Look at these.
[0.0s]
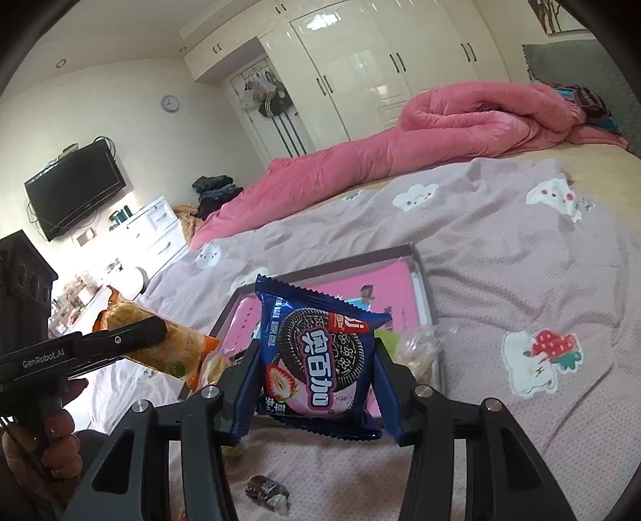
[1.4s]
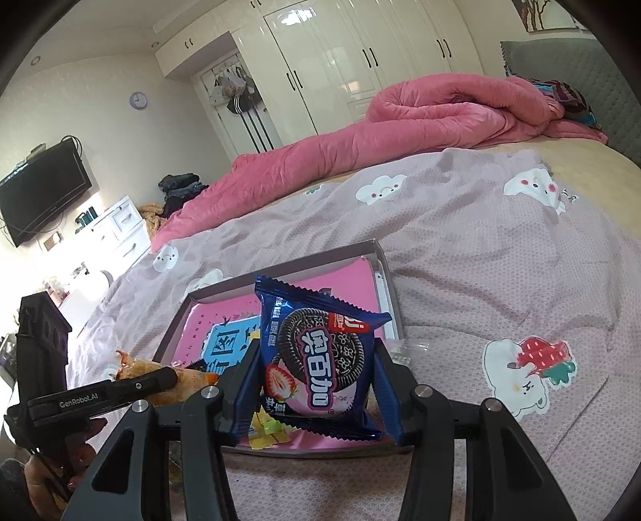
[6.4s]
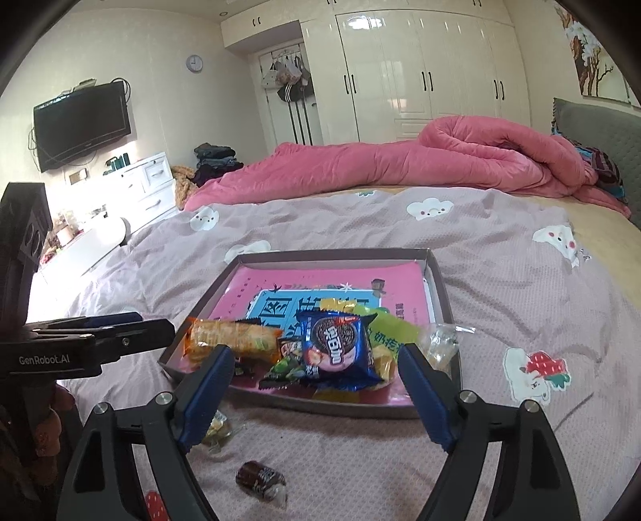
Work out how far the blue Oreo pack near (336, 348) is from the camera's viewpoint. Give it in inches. 7.2
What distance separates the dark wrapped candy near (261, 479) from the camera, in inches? 5.2
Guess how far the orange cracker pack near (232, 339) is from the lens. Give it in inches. 8.7
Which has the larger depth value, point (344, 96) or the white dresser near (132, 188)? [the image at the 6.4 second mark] point (344, 96)
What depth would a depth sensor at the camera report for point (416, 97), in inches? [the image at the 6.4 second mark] 71.8
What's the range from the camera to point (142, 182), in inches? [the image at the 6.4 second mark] 47.5
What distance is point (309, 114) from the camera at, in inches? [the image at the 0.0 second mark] 86.7
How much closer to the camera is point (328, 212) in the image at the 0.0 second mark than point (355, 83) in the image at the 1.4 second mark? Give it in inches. 51.2
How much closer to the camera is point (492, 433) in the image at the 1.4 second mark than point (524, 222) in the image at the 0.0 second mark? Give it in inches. 7.6
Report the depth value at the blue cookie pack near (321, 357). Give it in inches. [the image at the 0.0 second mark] 4.0
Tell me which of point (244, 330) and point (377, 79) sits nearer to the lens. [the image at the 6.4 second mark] point (244, 330)
